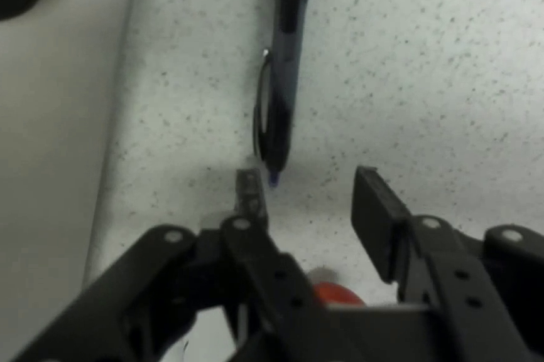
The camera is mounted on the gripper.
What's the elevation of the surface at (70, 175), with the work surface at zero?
0.6 inches.

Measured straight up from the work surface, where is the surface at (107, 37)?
0.6 inches.

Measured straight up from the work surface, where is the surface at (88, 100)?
0.6 inches.

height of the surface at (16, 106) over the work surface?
0.7 inches.

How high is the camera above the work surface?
6.0 inches.

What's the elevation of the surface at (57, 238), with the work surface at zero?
0.6 inches.

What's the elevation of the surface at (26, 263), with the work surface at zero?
0.6 inches.

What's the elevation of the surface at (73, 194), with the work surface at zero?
0.6 inches.

